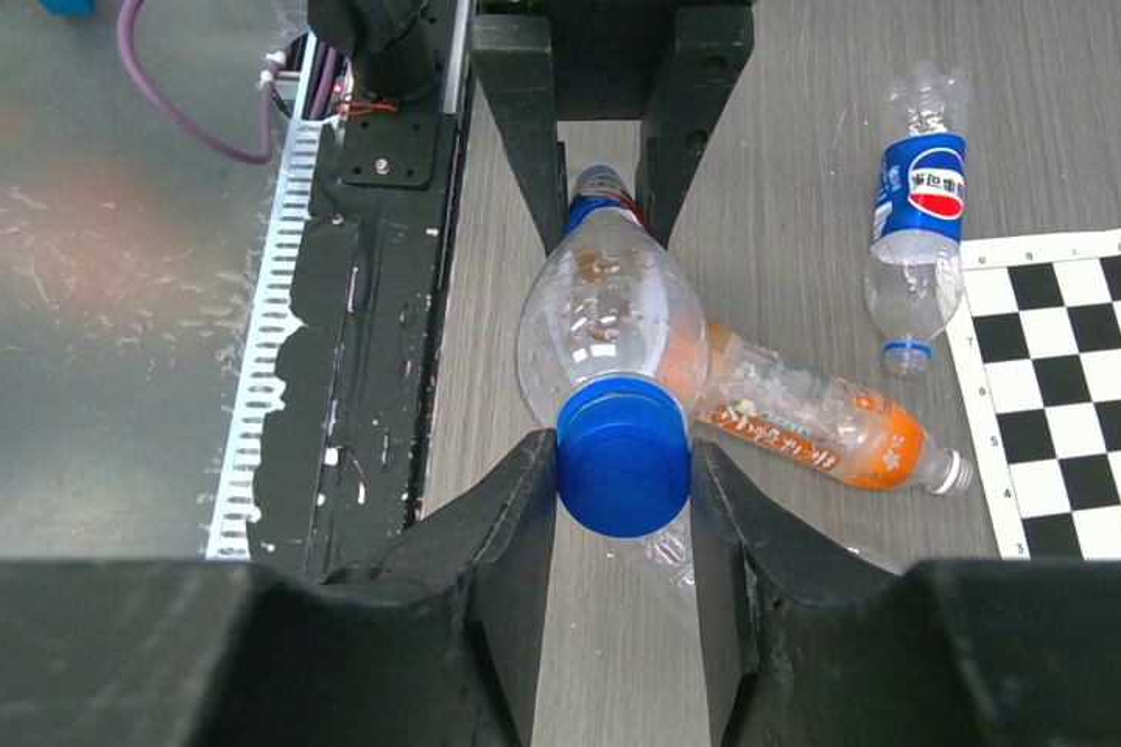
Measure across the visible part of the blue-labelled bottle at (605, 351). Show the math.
Actual size ~ 5.5 cm
Edges: (517, 336), (707, 369)
Size in pixels = sqrt((707 - 517)**2 + (369 - 336)**2) = 193 px
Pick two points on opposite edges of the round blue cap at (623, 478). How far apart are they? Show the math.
Actual size ~ 3.5 cm
Edges: (623, 378), (623, 537)
Size in pixels = 537 - 378 = 159 px
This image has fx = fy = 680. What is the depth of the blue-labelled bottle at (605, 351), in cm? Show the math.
Depth = focal length * actual size / size in pixels = 680 * 5.5 / 193 = 19.4 cm
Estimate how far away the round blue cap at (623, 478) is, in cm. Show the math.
Depth = focal length * actual size / size in pixels = 680 * 3.5 / 159 = 15.0 cm
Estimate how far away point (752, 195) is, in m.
0.519
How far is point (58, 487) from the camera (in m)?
0.446
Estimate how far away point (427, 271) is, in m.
0.495
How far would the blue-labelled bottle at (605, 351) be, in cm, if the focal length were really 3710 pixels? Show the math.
Depth = focal length * actual size / size in pixels = 3710 * 5.5 / 193 = 105.7 cm
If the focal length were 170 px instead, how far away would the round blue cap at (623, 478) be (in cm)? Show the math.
Depth = focal length * actual size / size in pixels = 170 * 3.5 / 159 = 3.7 cm
